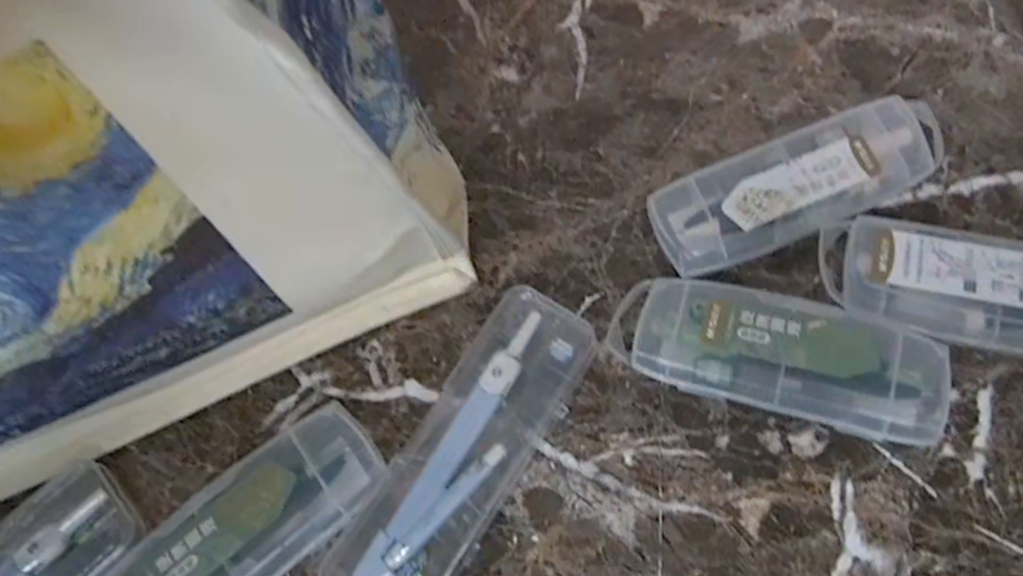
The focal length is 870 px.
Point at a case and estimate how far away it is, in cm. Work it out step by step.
Position in the image: (389, 570)
Edge pixels: (416, 436), (508, 495)
Apparent span = sqrt((508 - 416)**2 + (495 - 436)**2) = 109 px
True span ~ 4.4 cm
Distance = focal length * true span / apparent span = 870 * 4.4 / 109 = 35.1 cm
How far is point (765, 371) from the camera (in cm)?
35.1
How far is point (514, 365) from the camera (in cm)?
36.4
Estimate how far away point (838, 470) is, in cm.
35.1
